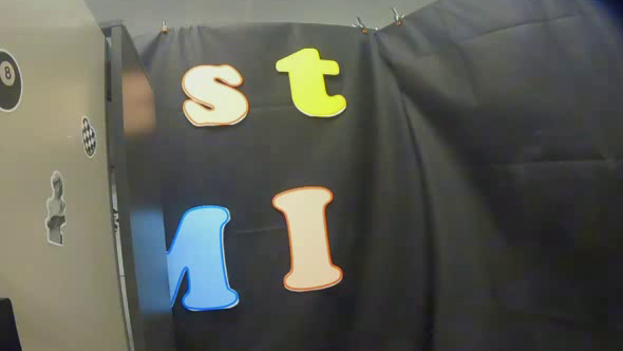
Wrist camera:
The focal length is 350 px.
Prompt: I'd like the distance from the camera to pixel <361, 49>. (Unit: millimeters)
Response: 1097mm.

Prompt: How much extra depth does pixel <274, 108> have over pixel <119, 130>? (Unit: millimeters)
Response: 600mm.

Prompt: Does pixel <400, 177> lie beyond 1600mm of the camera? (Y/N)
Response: N.

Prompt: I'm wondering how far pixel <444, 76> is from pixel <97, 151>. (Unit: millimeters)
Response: 900mm.

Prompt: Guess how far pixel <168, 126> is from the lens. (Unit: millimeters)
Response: 828mm.

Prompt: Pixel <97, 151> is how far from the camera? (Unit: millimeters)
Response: 303mm.

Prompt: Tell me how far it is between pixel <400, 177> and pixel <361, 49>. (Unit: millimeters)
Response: 522mm.

